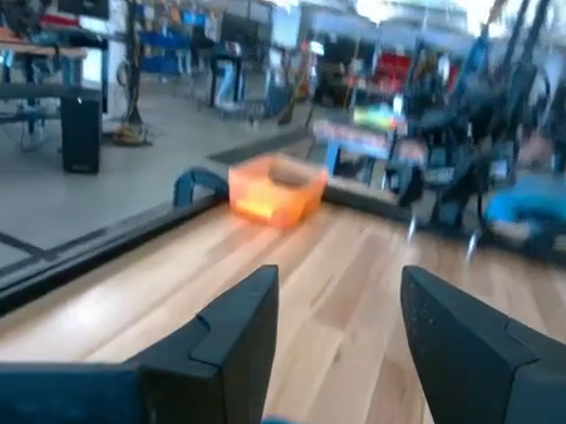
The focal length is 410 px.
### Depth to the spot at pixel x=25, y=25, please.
Approx. 126.5 in

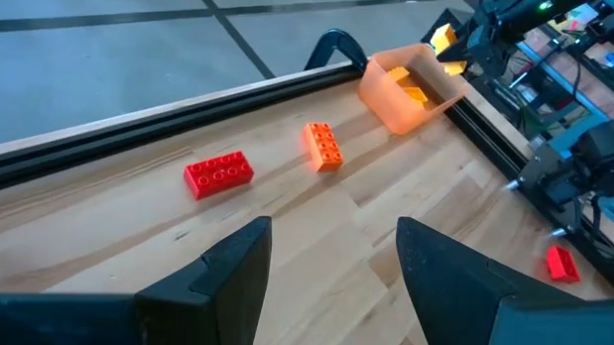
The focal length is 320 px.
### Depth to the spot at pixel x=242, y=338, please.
Approx. 3.0 in

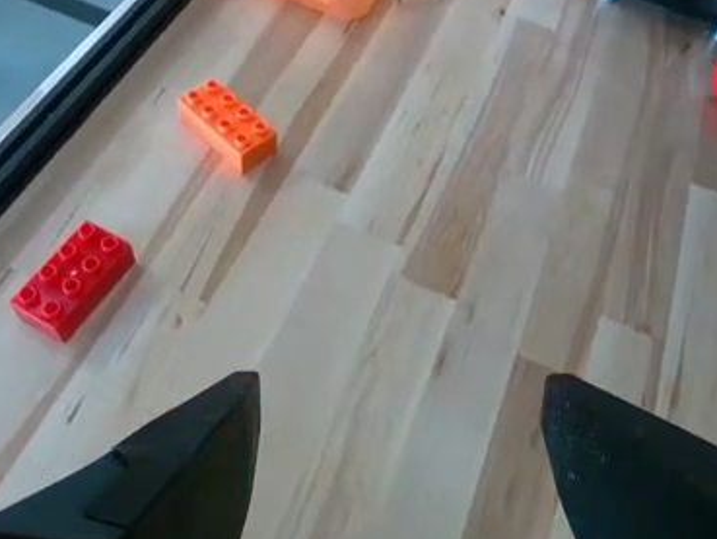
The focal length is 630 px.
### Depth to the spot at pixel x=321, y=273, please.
Approx. 15.0 in

